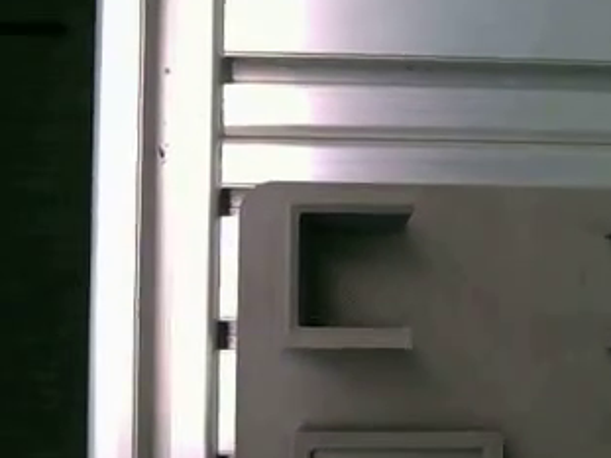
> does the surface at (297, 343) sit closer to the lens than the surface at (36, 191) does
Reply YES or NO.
YES
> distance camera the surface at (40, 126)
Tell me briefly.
About 110.6cm from the camera.
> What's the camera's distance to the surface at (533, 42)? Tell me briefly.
The surface at (533, 42) sits about 24.0cm away.
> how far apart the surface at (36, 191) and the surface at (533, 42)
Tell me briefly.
Close to 95.8cm.
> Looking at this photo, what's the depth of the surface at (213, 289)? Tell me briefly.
Somewhere near 23.7cm.
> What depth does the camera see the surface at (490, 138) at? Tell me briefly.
It's roughly 23.8cm from the lens.
